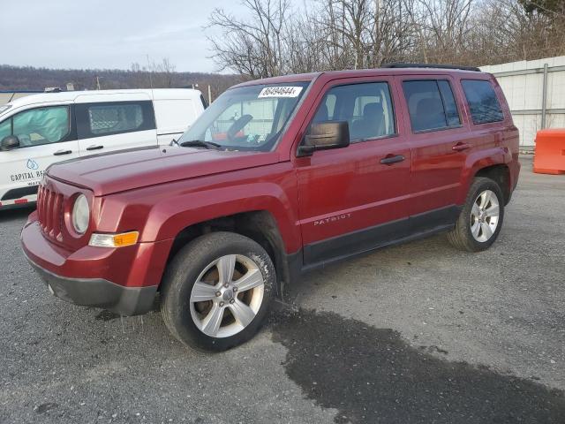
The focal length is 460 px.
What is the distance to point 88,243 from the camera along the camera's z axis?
2.69 m

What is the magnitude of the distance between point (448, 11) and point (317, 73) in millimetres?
21636

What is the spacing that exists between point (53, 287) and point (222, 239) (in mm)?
1087

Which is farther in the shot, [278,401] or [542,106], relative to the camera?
[542,106]

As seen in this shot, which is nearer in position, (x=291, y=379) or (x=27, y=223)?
(x=291, y=379)

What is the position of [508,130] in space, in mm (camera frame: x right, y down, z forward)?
(2431, -880, 4961)

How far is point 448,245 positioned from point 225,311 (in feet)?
9.94

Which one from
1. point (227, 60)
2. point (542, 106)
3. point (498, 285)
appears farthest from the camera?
point (227, 60)

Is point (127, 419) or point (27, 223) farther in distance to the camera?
point (27, 223)

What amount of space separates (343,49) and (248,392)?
51.2 ft

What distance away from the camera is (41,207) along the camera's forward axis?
328cm

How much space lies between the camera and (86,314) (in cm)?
366

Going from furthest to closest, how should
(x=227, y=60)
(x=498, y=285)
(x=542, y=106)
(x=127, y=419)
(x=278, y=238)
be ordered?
(x=227, y=60)
(x=542, y=106)
(x=498, y=285)
(x=278, y=238)
(x=127, y=419)

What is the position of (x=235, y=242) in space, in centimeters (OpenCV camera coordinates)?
(-31, 20, 300)

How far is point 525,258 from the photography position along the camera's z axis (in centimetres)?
464

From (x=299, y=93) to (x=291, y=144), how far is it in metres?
0.49

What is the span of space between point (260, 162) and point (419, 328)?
1.65 meters

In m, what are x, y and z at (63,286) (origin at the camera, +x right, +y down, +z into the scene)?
(-1.32, 0.45, 2.76)

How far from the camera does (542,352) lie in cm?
295

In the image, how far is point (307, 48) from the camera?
19.2m

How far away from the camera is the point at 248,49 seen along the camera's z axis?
21.1 m

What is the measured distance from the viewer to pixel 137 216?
2.66 meters

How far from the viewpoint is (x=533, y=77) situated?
12234mm
